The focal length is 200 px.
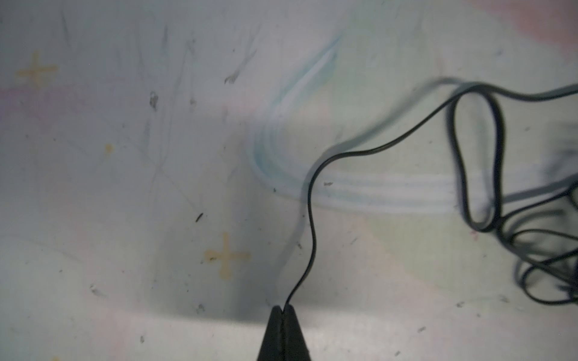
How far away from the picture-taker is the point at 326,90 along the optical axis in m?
0.103

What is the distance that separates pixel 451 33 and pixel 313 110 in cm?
7.5

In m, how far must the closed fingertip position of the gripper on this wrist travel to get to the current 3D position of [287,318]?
0.012

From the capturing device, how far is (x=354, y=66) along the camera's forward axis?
0.102m

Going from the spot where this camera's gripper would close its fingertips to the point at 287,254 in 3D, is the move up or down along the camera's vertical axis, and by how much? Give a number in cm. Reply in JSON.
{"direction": "up", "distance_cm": 2.3}

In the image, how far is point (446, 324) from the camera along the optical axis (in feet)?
0.343

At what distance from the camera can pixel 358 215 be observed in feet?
0.343

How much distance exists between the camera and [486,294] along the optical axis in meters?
0.103

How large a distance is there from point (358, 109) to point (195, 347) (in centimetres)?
14.7

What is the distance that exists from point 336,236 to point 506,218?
8.5cm

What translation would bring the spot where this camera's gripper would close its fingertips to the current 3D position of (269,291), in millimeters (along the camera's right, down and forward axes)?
(-5, -4, 14)

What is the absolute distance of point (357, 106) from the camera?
10.3 centimetres

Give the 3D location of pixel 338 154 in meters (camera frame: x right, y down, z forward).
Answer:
(0.029, -0.021, 0.104)

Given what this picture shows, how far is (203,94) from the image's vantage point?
0.348 ft

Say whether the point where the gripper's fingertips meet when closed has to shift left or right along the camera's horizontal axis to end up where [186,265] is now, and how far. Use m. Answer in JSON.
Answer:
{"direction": "left", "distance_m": 0.050}

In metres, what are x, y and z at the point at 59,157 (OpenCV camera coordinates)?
(-0.121, -0.021, 0.111)

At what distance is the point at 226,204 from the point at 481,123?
0.442 feet

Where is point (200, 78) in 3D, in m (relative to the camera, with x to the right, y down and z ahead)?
(-0.042, -0.058, 0.106)

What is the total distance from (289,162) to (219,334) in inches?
3.70

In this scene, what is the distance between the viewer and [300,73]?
0.340ft

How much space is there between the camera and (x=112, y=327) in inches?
4.44

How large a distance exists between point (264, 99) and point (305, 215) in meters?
0.060
